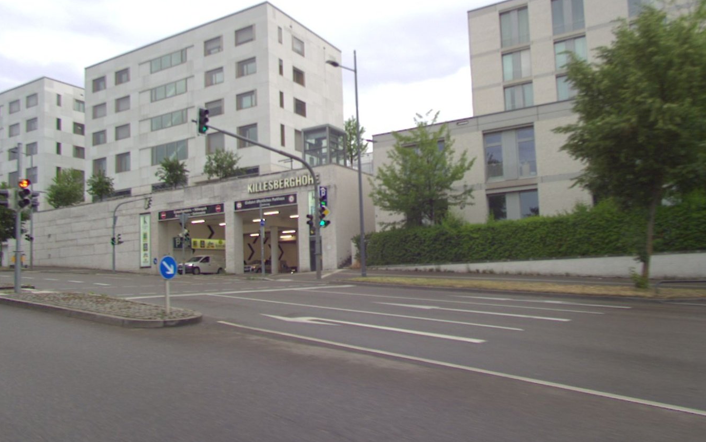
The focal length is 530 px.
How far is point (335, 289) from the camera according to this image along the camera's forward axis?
18.1 m

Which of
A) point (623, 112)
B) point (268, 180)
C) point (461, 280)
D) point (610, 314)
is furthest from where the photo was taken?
point (268, 180)

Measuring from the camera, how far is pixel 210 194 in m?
41.5

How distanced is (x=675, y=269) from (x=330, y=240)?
2135 cm

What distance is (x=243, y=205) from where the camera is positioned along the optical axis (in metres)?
39.4

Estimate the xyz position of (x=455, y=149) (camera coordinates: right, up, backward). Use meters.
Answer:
(6.18, 4.16, -31.65)

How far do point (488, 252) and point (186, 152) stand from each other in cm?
3500

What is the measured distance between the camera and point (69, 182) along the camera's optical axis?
59.5 metres

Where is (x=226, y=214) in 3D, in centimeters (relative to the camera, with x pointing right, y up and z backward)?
(-971, 49, -4050)

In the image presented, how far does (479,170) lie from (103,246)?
1375 inches

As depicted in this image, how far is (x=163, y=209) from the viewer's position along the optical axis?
44075 mm

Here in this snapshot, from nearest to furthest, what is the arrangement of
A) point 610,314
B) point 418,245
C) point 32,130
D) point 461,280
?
1. point 610,314
2. point 461,280
3. point 418,245
4. point 32,130

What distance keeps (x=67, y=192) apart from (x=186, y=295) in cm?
4369

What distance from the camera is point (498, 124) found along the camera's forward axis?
3047 centimetres

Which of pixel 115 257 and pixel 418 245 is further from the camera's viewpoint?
pixel 115 257

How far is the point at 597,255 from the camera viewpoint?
20571 mm

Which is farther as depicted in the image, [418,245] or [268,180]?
[268,180]

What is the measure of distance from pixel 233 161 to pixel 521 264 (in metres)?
26.3

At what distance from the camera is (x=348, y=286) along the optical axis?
20.1 meters

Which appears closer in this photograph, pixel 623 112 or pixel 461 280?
pixel 623 112

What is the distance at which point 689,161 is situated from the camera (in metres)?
13.0

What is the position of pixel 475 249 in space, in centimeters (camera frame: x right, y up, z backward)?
(569, -127, -2439)

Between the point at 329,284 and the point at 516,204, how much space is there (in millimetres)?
13870
